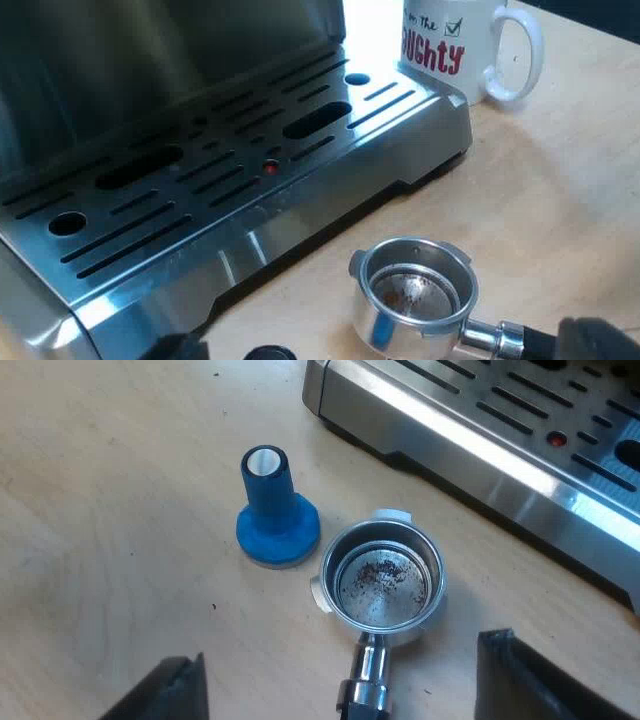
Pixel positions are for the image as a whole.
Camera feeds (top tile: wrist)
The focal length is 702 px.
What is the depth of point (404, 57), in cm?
58.5
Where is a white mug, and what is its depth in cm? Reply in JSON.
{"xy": [460, 27], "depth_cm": 53.4}
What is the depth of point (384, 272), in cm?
36.3
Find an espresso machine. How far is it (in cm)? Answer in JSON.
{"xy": [216, 145], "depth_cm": 43.8}
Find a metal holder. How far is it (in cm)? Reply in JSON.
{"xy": [416, 299], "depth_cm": 36.1}
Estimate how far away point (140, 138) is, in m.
0.441
